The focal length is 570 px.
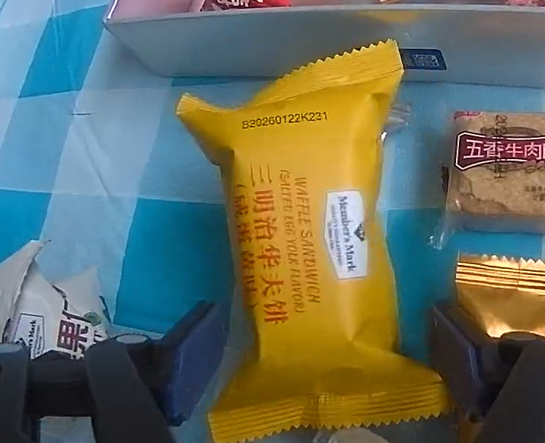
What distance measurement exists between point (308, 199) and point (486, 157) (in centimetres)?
6.9

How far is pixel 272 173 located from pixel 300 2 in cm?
14.2

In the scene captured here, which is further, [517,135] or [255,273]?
[517,135]

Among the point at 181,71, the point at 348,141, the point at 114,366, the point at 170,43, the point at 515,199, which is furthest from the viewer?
the point at 181,71

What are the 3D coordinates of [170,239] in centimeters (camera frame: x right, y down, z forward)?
(-4.2, 0.7, 22.9)

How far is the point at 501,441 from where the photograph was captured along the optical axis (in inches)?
2.49

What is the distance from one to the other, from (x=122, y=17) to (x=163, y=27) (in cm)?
2.1

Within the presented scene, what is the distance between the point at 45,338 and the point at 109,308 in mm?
56

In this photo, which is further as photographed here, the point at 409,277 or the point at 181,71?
the point at 181,71

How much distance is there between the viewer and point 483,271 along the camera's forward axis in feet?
0.520

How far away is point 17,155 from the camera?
0.931 ft

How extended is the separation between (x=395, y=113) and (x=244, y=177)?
0.096 metres

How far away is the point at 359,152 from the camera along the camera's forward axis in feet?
0.410

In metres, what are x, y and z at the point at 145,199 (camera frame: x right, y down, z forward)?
(-0.055, -0.009, 0.240)

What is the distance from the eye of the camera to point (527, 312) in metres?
0.152

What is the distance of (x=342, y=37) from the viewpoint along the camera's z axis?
0.187m

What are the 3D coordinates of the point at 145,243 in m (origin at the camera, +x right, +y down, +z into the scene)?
(-0.053, 0.010, 0.233)

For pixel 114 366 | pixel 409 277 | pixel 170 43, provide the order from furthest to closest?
pixel 170 43, pixel 409 277, pixel 114 366

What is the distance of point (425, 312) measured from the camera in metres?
0.177

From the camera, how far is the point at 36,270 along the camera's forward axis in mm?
181

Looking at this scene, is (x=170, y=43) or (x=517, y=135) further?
(x=170, y=43)

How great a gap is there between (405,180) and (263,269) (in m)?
0.089

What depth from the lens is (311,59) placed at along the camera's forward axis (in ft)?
0.683
